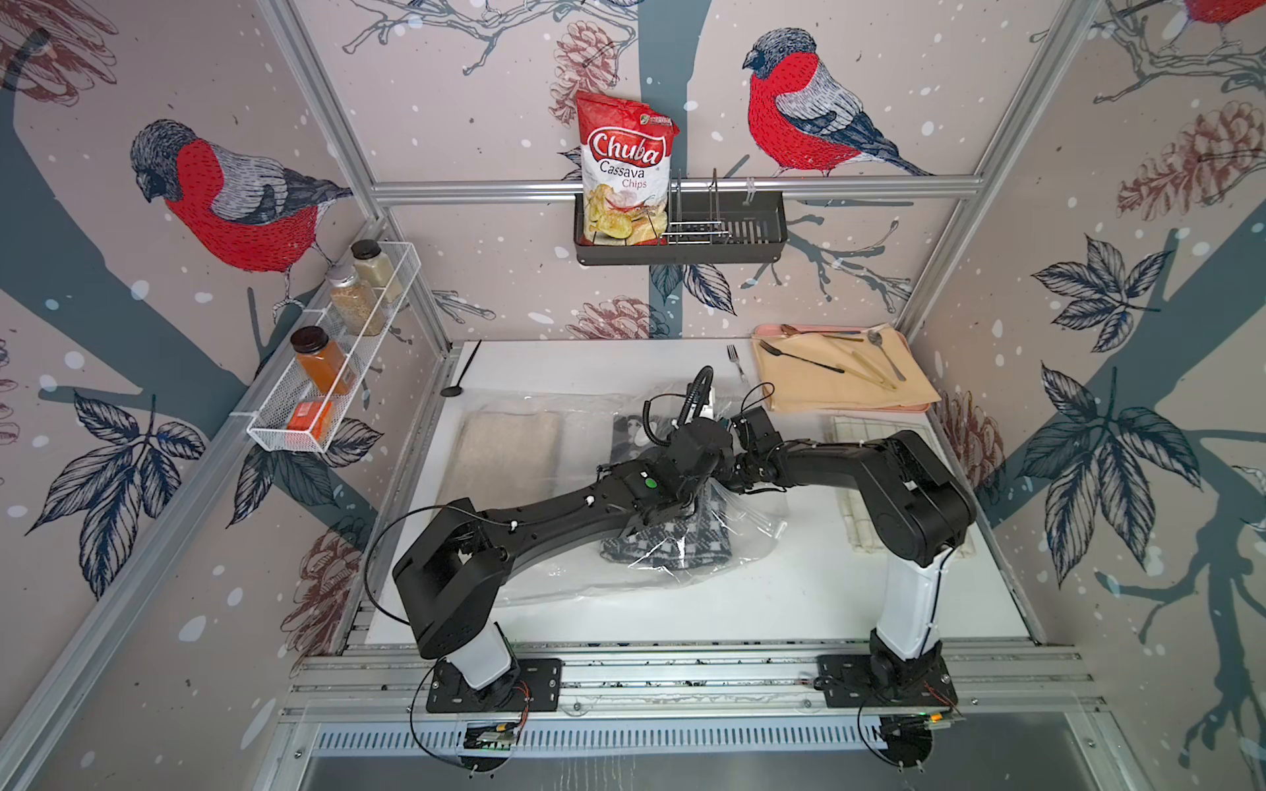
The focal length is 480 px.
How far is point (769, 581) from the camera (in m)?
0.851
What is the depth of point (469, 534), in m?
0.484
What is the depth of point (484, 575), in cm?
42.2
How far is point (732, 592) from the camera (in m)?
0.842
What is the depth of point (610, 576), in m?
0.849
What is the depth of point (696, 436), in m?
0.601
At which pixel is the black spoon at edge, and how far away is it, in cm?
(454, 391), 114.1 cm
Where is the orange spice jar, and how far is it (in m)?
(322, 364), 0.682 m
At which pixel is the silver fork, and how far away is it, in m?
(732, 354), 1.205 m
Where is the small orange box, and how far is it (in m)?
(318, 414), 0.652 m
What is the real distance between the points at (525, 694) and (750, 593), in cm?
39.8
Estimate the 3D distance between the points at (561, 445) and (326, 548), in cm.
45.0
